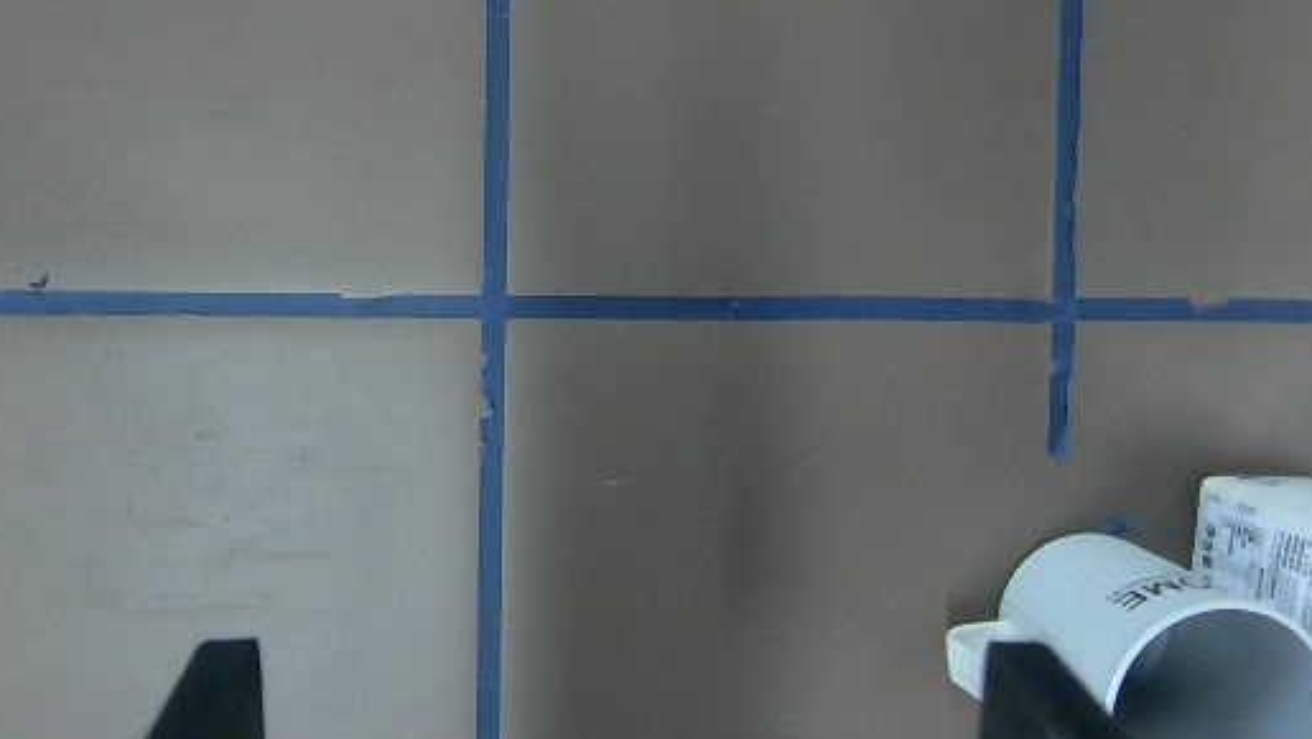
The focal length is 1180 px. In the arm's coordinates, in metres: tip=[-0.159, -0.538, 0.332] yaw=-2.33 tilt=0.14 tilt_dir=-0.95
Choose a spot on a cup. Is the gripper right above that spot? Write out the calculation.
Cup: at (1203, 674)
Going straight down, the gripper lands at: (538, 400)
Gap right in the picture ≈ 0.260 m
Gap up in the picture ≈ -0.110 m
Picture right, in the arm's axes = (cos(yaw), sin(yaw)) = (cos(-2.33), sin(-2.33)) = (-0.688, -0.725)
Picture up, in the arm's axes = (-sin(yaw), cos(yaw)) = (0.725, -0.688)
Move = gap right × picture right + gap up × picture up = 0.260 × (-0.688, -0.725) + (-0.110) × (0.725, -0.688) = (-0.259, -0.113) m
Goal = tip + move = (-0.159, -0.538) + (-0.259, -0.113) = (-0.418, -0.651) m
Length of the move = √((-0.259)² + (-0.113)²) = 0.283 m
Lined up (within 0.02 m)? 0.283 ≥ 0.02, so no
